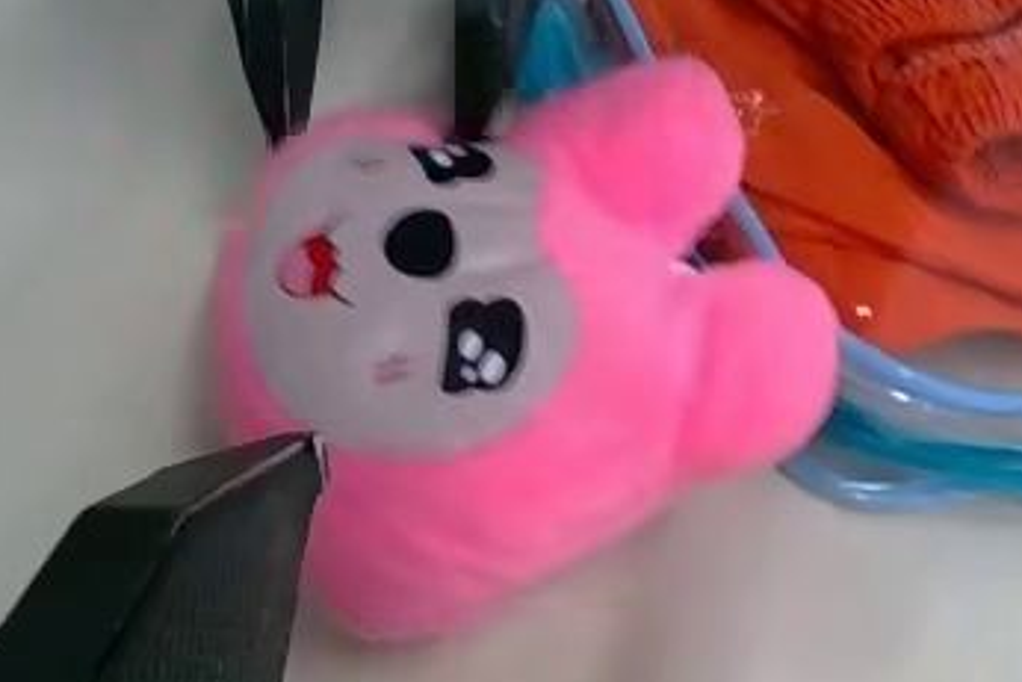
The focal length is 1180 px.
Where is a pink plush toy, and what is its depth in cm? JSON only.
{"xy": [503, 349], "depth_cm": 16.5}
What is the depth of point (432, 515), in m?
0.17
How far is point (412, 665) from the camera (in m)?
0.19
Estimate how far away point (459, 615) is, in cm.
18.1
